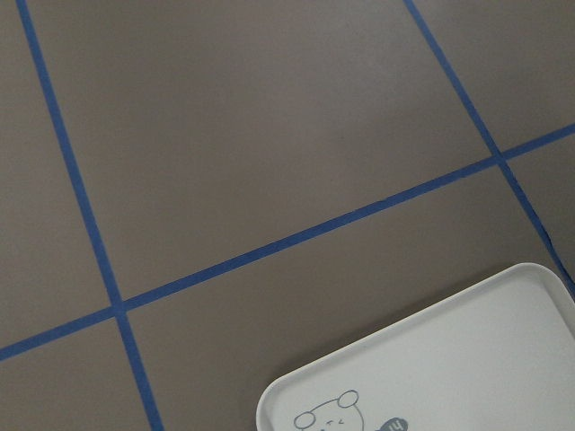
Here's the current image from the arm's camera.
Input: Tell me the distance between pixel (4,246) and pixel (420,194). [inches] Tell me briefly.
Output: Around 15.6 in.
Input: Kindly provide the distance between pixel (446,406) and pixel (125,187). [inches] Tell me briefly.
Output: ~14.0 in
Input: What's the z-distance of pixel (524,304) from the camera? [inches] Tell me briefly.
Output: Close to 15.4 in.
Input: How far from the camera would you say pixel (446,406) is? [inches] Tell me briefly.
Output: 14.3 in.
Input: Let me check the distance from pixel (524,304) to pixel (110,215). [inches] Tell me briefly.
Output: About 15.6 in, straight-line.
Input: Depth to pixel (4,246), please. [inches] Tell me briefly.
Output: Close to 15.0 in.
